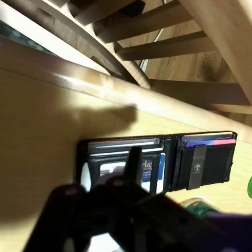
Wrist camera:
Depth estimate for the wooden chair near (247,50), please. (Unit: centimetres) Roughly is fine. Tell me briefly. Estimated at 25cm.
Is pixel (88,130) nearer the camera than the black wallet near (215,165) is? Yes
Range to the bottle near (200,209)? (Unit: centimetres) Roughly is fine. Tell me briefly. About 37cm.
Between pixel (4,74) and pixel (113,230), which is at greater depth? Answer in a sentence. Pixel (4,74) sits farther back.
